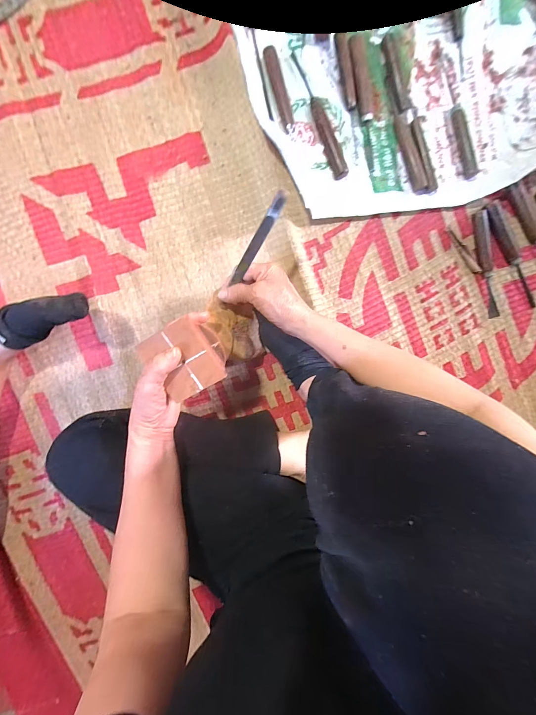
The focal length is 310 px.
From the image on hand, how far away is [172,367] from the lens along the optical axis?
32.1 centimetres

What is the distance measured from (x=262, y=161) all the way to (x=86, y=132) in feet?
0.864

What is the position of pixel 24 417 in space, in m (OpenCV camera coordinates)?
(-0.387, 0.095, 0.488)

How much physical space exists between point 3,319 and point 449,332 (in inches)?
25.54

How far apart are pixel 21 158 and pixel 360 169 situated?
1.656 feet

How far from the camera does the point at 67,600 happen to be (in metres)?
0.511

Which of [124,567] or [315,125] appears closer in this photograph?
[124,567]

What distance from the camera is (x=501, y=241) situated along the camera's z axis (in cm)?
49.6

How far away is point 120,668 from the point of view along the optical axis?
0.828ft

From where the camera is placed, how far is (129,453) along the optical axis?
0.352 m

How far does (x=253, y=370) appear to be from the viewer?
19.86 inches

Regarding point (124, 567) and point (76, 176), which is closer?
point (124, 567)

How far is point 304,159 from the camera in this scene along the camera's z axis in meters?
0.467

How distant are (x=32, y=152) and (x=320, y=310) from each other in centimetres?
48.6

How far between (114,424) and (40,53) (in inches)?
21.20

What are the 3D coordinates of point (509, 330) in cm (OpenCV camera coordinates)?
(40.7, -4.5, 51.8)

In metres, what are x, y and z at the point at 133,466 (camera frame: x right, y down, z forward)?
(-0.152, 0.123, 0.346)

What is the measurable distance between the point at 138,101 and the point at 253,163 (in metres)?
0.187

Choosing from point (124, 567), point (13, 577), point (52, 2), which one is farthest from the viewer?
point (13, 577)

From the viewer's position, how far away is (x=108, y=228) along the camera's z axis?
1.544 ft

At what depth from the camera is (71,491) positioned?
0.387 metres

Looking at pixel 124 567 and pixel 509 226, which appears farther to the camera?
pixel 509 226

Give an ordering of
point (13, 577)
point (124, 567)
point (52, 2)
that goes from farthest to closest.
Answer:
point (13, 577) → point (52, 2) → point (124, 567)
